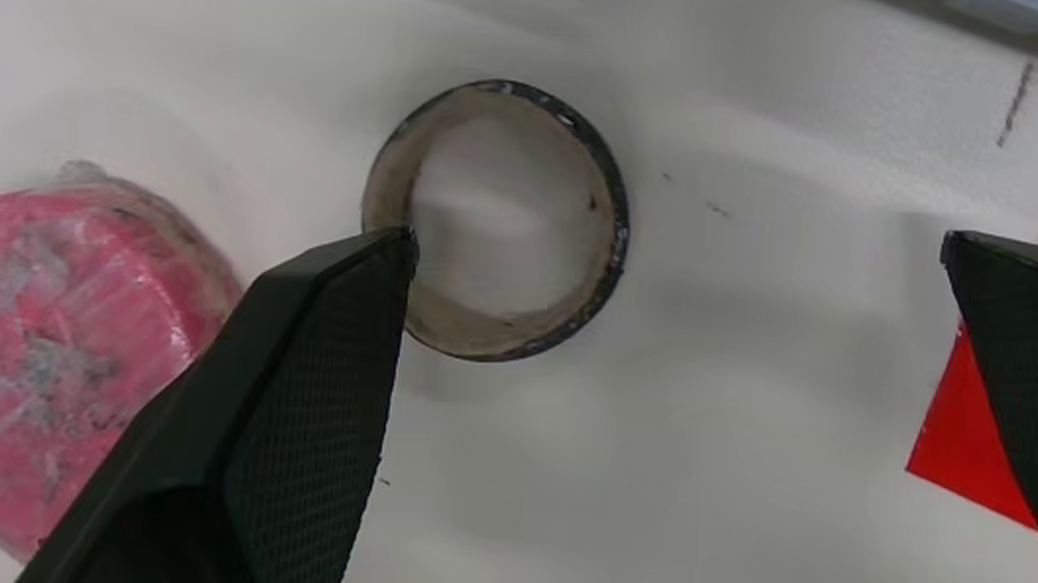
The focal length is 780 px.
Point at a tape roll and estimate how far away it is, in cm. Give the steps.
Position in the image: (497, 221)
Opposite edges: (445, 93), (554, 346)
Span in the image = √((554 − 445)² + (346 − 93)²) = 275 px
True span ≈ 4.1 cm
Depth = focal length × true span / span in the image = 780 × 4.1 / 275 = 11.6 cm
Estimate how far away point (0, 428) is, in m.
0.117
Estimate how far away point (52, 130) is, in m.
0.127
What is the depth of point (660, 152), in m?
0.113
